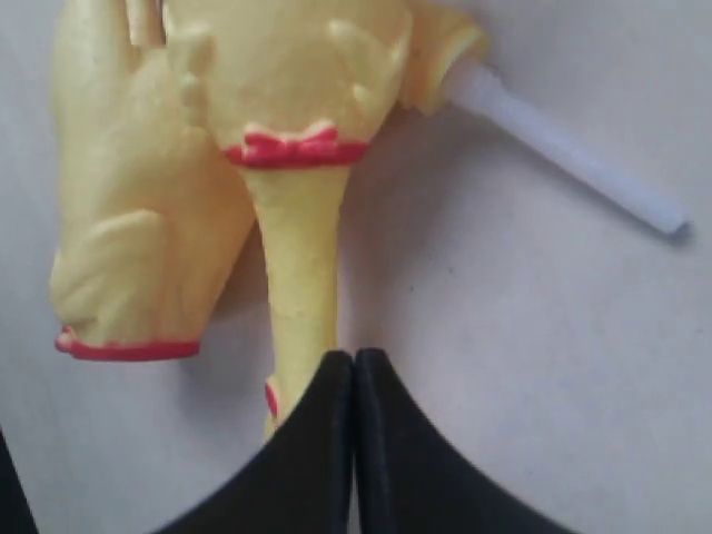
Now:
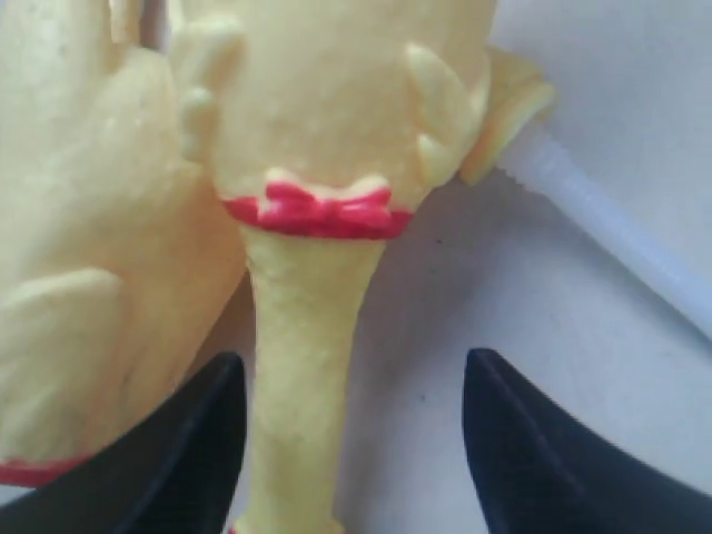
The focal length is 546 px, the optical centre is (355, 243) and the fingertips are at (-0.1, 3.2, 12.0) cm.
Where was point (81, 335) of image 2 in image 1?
[141, 257]
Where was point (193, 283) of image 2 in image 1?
[218, 215]
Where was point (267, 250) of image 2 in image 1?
[257, 184]
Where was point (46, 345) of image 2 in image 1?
[117, 265]
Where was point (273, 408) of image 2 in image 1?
[281, 297]
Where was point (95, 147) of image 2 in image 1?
[130, 124]
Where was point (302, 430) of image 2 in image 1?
[303, 309]
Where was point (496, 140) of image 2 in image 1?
[432, 78]
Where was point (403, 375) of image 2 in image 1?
[395, 273]
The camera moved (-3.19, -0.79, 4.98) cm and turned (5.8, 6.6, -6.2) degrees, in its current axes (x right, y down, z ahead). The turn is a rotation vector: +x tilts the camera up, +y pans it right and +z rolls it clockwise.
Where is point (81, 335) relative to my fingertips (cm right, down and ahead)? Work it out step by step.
Same point in image 1: (141, 257)
Lens distortion: small
Without the rotation = (141, 257) rotated by (-5.8, -6.6, 6.2) degrees = (60, 287)
Disparity in y = 287 - 335 = -48 px
Pixels from centre = 287 - 243 = 44 px
Depth = (focal length * move down - pixels from centre * move ahead) / disparity = (546 * (-0.79) - 44 * 4.98) / (-48) = (-431.34 - 219.12) / (-48) = -650.46 / (-48) = 13.6 cm
Right of the camera = (x - centre x) * depth / focal length = (81 - 355) * 13.6 / 546 = -6.8 cm
Down from the camera = (y - centre y) * depth / focal length = (335 - 243) * 13.6 / 546 = 2.3 cm
From the fingertips = (right, down, depth) - fingertips = (-6.8, 2.3, 13.6) - (-0.1, 3.2, 12.0) = (-6.7, -0.9, 1.6) cm
Between the fingers? no
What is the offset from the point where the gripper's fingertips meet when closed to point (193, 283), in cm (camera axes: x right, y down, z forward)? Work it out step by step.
Same point in image 1: (218, 215)
Lens distortion: small
Without the rotation = (218, 215) rotated by (-5.8, -6.6, 6.2) degrees = (150, 252)
Disparity in x = 150 - 193 = -43 px
Pixels from centre = 150 - 355 = -205 px
Depth = (focal length * move right - pixels from centre * move ahead) / disparity = (546 * (-3.19) - (-205) * 4.98) / (-43) = (-1741.74 - (-1020.9)) / (-43) = -720.84 / (-43) = 16.8 cm
Right of the camera = (x - centre x) * depth / focal length = (193 - 355) * 16.8 / 546 = -5.0 cm
Down from the camera = (y - centre y) * depth / focal length = (283 - 243) * 16.8 / 546 = 1.2 cm
From the fingertips = (right, down, depth) - fingertips = (-5.0, 1.2, 16.8) - (-0.1, 3.2, 12.0) = (-4.9, -2.0, 4.8) cm
Between the fingers? no
